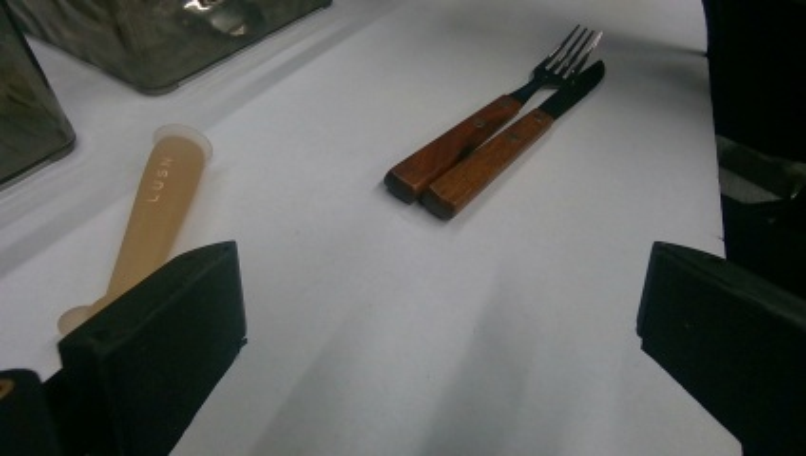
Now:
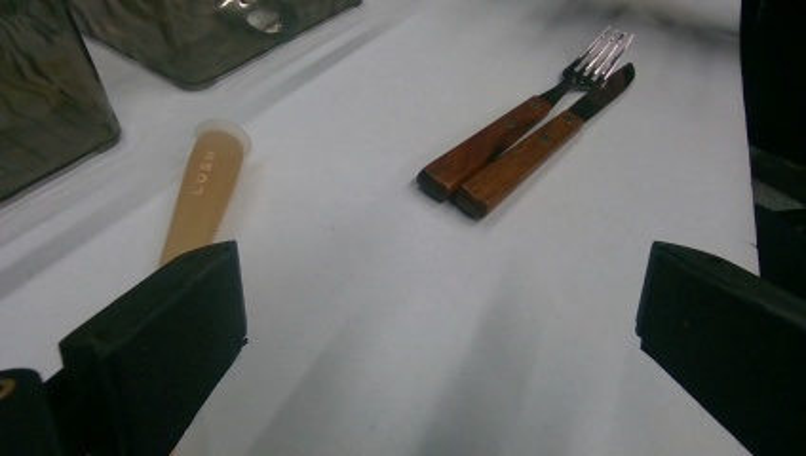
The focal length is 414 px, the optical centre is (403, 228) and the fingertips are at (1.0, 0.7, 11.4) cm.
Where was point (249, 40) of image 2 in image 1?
[214, 43]
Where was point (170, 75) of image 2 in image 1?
[129, 79]
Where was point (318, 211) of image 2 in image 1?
[282, 216]
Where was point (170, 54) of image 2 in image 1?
[128, 58]
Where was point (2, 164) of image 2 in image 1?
out of view
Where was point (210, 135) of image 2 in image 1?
[167, 140]
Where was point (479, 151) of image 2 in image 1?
[447, 151]
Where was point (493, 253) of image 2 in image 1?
[462, 254]
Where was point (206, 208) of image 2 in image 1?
[163, 216]
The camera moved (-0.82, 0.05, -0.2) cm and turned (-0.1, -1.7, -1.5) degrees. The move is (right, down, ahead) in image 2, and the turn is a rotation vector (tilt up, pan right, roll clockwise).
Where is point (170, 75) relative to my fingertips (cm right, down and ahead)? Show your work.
Same point in image 1: (129, 79)
Lens distortion: small
Without the rotation = (129, 79) rotated by (0.1, 1.7, 1.5) degrees = (150, 74)
Disparity in x = 150 − 170 = -20 px
Pixels from centre = 150 − 403 = -253 px
Depth = (focal length × move right − pixels from centre × move ahead) ÷ disparity = (414 × (-0.82) − (-253) × (-0.2)) ÷ (-20) = (-339.48 − 50.6) ÷ (-20) = -390.08 ÷ (-20) = 19.5 cm
Right of the camera ≈ -11.1 cm
Down from the camera ≈ -7.3 cm
From the fingertips = (right, down, depth) − fingertips = (-11.1, -7.3, 19.5) − (1.0, 0.7, 11.4) = (-12.1, -8.0, 8.1) cm
If I closed now, would that point be between the fingertips? no
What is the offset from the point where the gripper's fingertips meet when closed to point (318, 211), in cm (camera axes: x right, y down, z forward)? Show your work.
Same point in image 1: (282, 216)
Lens distortion: small
Without the rotation = (282, 216) rotated by (0.1, 1.7, 1.5) degrees = (296, 212)
Disparity in x = 296 − 318 = -22 px
Pixels from centre = 296 − 403 = -107 px
Depth = (focal length × move right − pixels from centre × move ahead) ÷ disparity = (414 × (-0.82) − (-107) × (-0.2)) ÷ (-22) = (-339.48 − 21.4) ÷ (-22) = -360.88 ÷ (-22) = 16.4 cm
Right of the camera = (x − centre x) × depth ÷ focal length = (318 − 403) × 16.4 ÷ 414 = -3.4 cm
Down from the camera = (y − centre y) × depth ÷ focal length = (211 − 228) × 16.4 ÷ 414 = -0.7 cm
From the fingertips = (right, down, depth) − fingertips = (-3.4, -0.7, 16.4) − (1.0, 0.7, 11.4) = (-4.4, -1.4, 5.0) cm
If I closed now, would that point be between the fingertips? no
